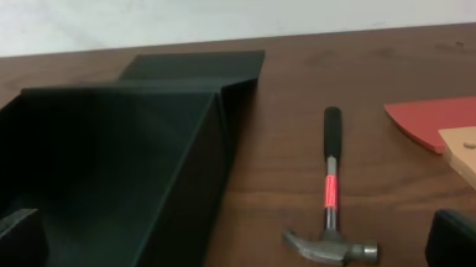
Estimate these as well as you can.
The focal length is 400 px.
1. Would taping a card over the right half of the image leave the cream handle mostly uncovered?
1. yes
2. no
2
2. Relative to the gripper in the camera image, which side does the cream handle leave unoccupied, left or right?
1. left
2. right
1
